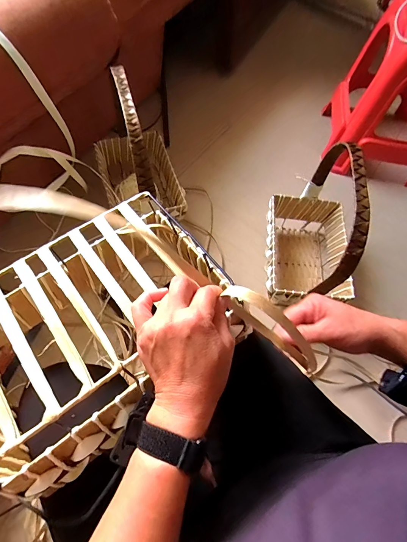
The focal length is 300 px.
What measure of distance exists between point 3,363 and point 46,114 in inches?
24.74

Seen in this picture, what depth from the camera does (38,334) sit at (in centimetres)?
78.0

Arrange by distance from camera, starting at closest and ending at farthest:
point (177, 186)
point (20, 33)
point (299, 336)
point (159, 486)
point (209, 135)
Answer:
point (159, 486) < point (299, 336) < point (20, 33) < point (177, 186) < point (209, 135)

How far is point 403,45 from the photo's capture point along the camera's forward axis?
0.919 m

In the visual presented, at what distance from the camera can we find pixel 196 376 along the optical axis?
259 millimetres

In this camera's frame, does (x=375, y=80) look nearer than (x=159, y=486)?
No

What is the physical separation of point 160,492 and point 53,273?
0.245 meters

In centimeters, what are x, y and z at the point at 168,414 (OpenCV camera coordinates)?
(-3.0, 12.3, 26.0)

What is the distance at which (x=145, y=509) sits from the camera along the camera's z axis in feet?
0.747

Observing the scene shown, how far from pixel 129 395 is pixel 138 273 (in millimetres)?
133

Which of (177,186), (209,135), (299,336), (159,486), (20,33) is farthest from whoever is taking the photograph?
(209,135)

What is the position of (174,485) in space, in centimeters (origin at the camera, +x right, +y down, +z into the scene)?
(-2.3, 16.7, 23.7)

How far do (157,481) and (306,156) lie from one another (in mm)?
1465

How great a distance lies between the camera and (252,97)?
5.548 feet

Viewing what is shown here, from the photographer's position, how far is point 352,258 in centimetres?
64.9

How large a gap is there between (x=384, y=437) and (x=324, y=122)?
1270mm

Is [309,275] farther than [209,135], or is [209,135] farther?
[209,135]

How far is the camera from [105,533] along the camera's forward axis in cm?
22.8

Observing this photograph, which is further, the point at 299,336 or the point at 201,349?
the point at 299,336

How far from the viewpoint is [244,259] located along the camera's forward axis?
3.385 ft

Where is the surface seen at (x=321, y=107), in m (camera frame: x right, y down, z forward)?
(0.572, -0.795, 1.477)

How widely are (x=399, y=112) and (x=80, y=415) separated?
186.3cm

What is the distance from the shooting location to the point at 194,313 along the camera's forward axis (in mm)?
268
